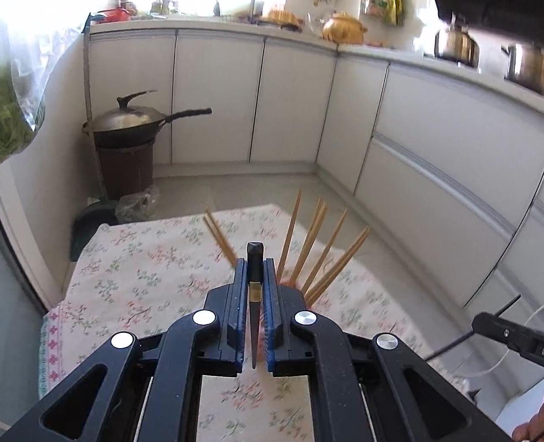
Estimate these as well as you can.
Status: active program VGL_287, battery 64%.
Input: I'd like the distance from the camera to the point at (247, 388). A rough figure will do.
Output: around 31 centimeters
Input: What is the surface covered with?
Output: A white floral-patterned cloth.
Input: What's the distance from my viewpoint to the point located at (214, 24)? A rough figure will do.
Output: around 87 centimeters
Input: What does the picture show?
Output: A black gripper reaches toward a holder of wooden-handled utensils on a floral cloth, with a lidded pan and pale panels behind.
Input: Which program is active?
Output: The active program is VGL_287.
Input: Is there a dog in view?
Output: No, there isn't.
